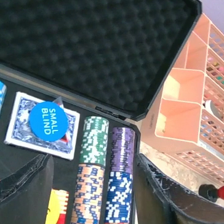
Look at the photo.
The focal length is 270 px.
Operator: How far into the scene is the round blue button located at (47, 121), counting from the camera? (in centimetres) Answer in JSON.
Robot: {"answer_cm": 31.6}
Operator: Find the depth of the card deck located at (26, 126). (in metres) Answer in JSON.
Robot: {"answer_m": 0.310}
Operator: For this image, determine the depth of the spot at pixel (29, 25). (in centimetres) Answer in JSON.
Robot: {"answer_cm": 33.2}
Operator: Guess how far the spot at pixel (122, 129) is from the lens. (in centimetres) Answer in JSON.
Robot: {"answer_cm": 40.1}
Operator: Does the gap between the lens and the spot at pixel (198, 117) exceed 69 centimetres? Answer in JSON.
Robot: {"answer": false}
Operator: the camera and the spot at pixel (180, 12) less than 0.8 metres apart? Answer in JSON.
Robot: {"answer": true}
